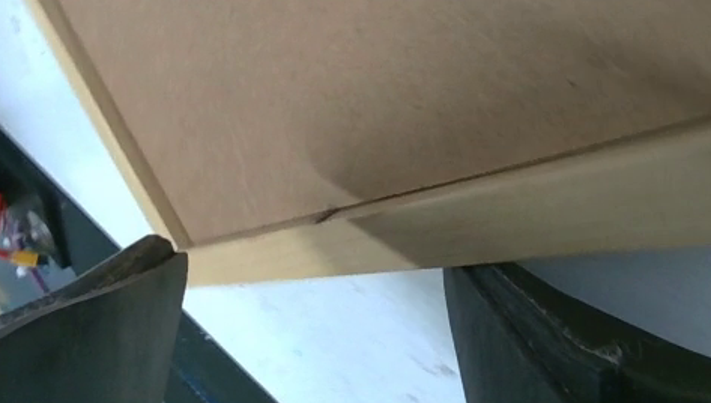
Q1. For this image, determine the depth of the point at (708,151). Round it. Answer in a sentence.
A1. The point at (708,151) has a depth from the camera of 9 centimetres.

Q2. Find the distance between the point at (707,266) and the camera. Round it. Answer in a sentence.
A2. The depth of the point at (707,266) is 11 centimetres.

Q3. What is the distance between the camera and the point at (427,397)? Round it. Answer in a sentence.
A3. The point at (427,397) is at a depth of 20 centimetres.

Q4. Not the pixel distance, the real one: how far is the point at (268,81) from the point at (707,266)? Round it. Answer in a sentence.
A4. Measured point to point, the point at (268,81) and the point at (707,266) are 10 centimetres apart.

Q5. How far back from the lens is the point at (268,81)? Round it. Answer in a sentence.
A5. The distance from the camera to the point at (268,81) comes out to 16 centimetres.

Q6. Find the depth of the point at (220,9). Round it. Answer in a sentence.
A6. The point at (220,9) sits 16 centimetres from the camera.

Q7. The point at (577,127) is less than 7 centimetres from camera, true? (yes/no)
A7. no

Q8. Checking: how far is the point at (555,42) from my camera right now? Round it. Answer in a sentence.
A8. In this image, the depth of the point at (555,42) is roughly 11 centimetres.

